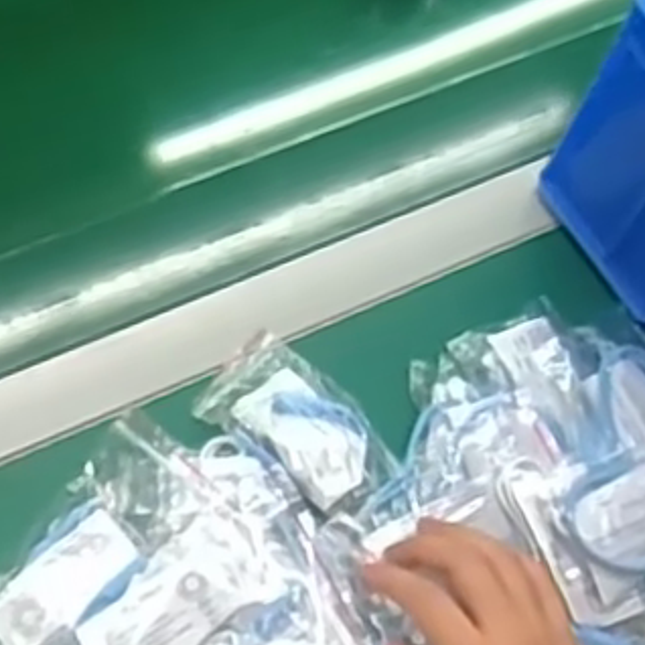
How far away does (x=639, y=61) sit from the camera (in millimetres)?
556

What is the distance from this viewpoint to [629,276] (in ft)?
2.10

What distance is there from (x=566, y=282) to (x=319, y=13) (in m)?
0.39

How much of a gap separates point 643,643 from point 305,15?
584mm

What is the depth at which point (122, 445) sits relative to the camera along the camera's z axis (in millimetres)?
564

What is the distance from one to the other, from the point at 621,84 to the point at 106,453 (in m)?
0.30

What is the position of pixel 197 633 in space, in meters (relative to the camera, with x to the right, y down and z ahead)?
(-0.055, 0.136, 0.525)

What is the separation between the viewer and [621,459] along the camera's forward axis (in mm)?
575

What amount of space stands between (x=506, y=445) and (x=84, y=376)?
0.680ft

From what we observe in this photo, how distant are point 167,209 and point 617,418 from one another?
1.728 ft

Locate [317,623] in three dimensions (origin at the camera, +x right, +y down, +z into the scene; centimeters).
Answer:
(-0.3, 13.3, 53.5)

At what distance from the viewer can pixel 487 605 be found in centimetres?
52.6

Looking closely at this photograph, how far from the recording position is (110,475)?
560 mm

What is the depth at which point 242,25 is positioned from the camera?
0.98 metres

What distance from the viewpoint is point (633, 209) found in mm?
613

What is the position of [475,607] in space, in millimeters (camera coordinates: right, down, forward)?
(64, 121, 526)

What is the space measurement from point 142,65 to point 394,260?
0.41 metres

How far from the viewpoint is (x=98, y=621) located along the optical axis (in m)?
0.52
